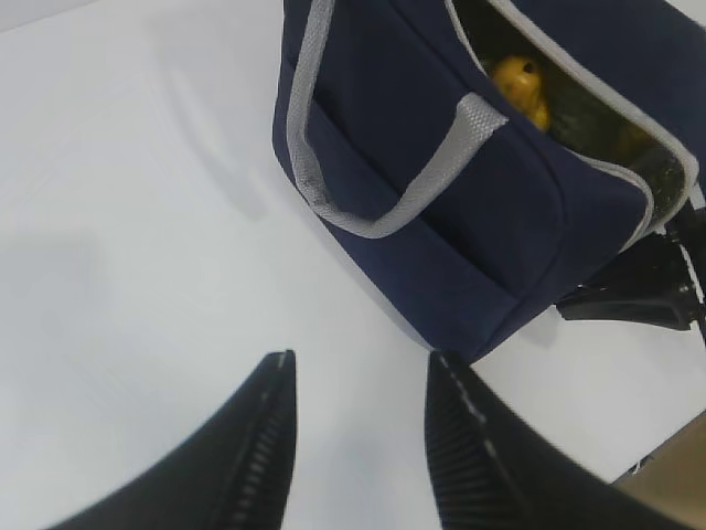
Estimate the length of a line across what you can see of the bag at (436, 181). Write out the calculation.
Physical size ≈ 20.5 cm
Opposite edges: (291, 181), (695, 181)
Size in the image = 695 − 291 = 404 px
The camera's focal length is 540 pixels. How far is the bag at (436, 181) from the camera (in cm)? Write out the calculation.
Depth = focal length × physical size / size in the image = 540 × 20.5 / 404 = 27.4 cm
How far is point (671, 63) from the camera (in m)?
0.26
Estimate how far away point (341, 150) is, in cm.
32.1
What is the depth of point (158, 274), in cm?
39.0
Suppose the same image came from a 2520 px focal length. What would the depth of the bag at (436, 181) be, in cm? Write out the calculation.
Depth = focal length × physical size / size in the image = 2520 × 20.5 / 404 = 127.9 cm
